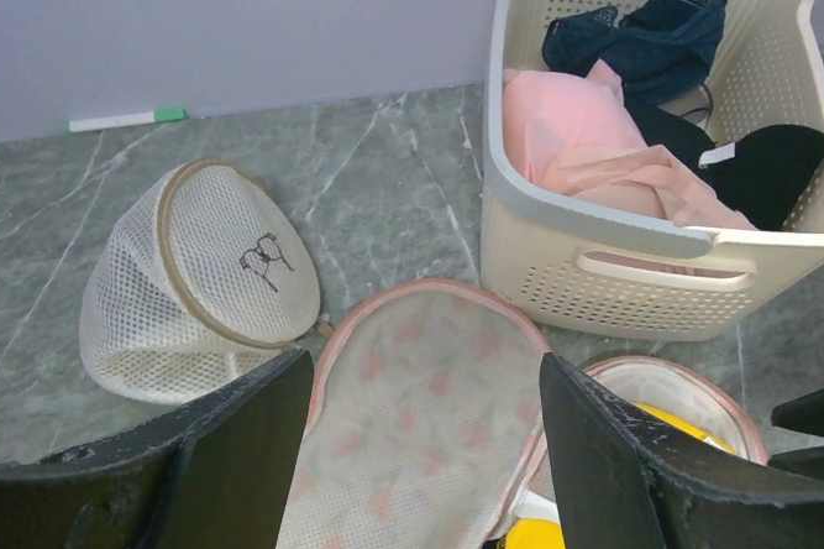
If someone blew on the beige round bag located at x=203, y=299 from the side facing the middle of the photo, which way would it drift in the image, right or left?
Left.
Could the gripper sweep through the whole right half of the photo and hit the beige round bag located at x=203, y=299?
No.
